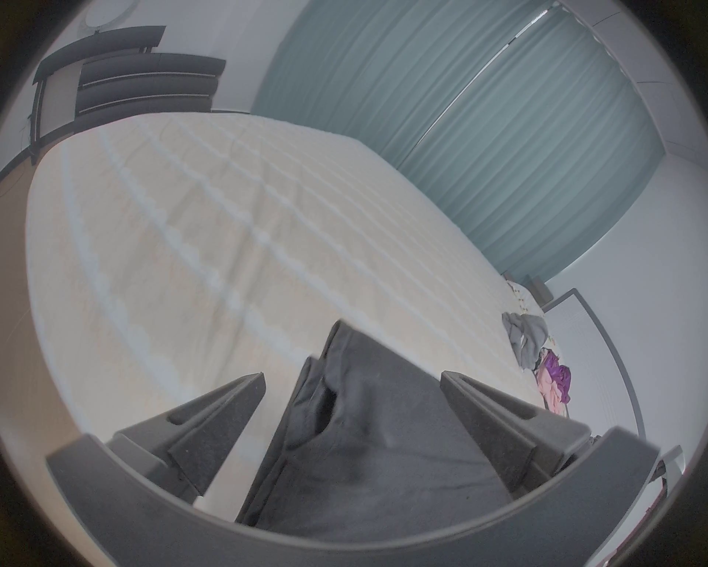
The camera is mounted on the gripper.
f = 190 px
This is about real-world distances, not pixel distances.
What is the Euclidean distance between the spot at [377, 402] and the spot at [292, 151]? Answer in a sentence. The real-world distance between the spot at [377, 402] and the spot at [292, 151] is approximately 50.4cm.
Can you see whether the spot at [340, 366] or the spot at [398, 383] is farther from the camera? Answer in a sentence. Comparing how far the spot at [340, 366] and the spot at [398, 383] are from the camera, the farther is the spot at [398, 383].
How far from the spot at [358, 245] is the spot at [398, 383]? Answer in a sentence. The estimated distance from the spot at [358, 245] to the spot at [398, 383] is 20.1cm.
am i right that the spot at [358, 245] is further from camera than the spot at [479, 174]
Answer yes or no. no
